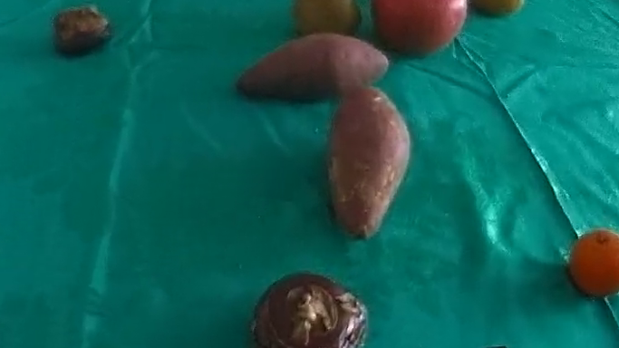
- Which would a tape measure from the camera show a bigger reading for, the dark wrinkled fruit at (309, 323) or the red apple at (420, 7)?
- The red apple
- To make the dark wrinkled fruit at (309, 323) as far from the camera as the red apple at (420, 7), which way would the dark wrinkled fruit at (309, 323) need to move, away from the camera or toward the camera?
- Away from the camera
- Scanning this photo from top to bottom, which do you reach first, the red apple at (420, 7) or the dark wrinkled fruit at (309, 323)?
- The red apple
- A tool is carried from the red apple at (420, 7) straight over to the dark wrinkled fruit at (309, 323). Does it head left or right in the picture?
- Left
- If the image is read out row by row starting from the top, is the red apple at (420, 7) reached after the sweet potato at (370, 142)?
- No
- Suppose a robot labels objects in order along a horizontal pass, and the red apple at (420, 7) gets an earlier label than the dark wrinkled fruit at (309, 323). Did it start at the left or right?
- Right
